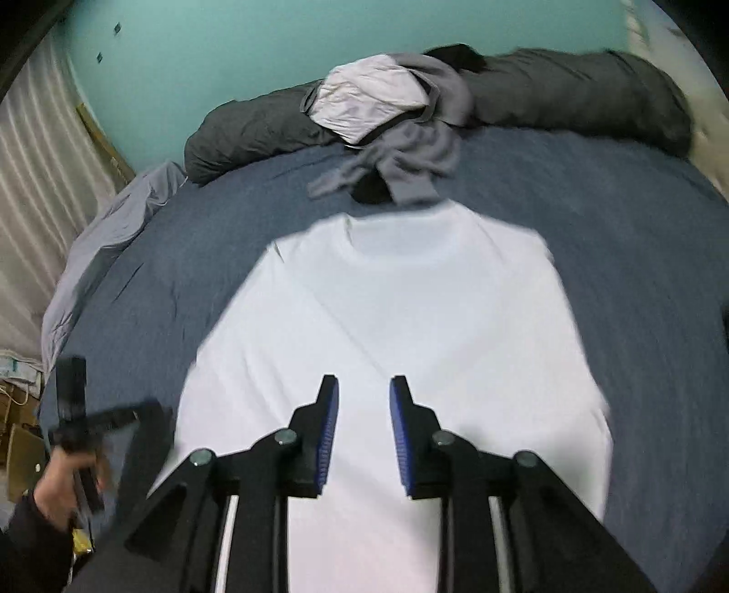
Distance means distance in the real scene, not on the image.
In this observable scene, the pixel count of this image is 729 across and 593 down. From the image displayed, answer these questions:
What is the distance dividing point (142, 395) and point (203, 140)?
86.4 cm

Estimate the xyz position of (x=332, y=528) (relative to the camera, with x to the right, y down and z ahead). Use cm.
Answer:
(-2.7, 18.2, 18.6)

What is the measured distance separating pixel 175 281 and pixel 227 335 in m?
0.28

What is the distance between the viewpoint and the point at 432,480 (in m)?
0.07

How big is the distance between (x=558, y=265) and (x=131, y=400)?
0.66 meters

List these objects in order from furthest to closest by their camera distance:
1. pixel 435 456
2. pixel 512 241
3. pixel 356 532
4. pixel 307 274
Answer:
pixel 307 274, pixel 512 241, pixel 356 532, pixel 435 456

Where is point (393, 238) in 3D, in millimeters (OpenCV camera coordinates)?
(39, -101, 371)

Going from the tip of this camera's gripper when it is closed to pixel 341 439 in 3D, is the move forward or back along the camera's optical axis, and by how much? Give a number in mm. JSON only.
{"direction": "forward", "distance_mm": 102}

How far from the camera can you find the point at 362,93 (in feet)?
1.77

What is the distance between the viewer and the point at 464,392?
22.7 centimetres

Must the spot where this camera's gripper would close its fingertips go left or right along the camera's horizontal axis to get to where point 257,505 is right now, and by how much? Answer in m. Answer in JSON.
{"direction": "left", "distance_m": 0.025}

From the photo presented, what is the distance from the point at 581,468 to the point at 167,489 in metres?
0.27

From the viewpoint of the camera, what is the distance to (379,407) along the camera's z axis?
24.0 cm

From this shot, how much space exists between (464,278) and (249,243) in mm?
375

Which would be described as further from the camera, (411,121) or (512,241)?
(411,121)

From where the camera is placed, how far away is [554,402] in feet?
0.63

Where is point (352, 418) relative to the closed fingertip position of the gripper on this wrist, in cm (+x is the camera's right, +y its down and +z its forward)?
(-1.2, 5.7, 11.1)

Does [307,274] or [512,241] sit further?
[307,274]

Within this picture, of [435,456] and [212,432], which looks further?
[212,432]

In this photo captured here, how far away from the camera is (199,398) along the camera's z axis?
0.30 m

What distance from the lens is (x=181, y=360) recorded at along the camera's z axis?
0.35 m

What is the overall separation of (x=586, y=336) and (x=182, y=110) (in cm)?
165.8

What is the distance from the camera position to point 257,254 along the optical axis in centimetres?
44.4

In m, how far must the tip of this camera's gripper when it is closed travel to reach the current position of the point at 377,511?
0.14

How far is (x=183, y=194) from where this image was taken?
89.0cm

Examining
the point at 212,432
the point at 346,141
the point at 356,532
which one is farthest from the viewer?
the point at 346,141

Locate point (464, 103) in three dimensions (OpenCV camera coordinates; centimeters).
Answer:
(23.0, -48.3, 48.0)
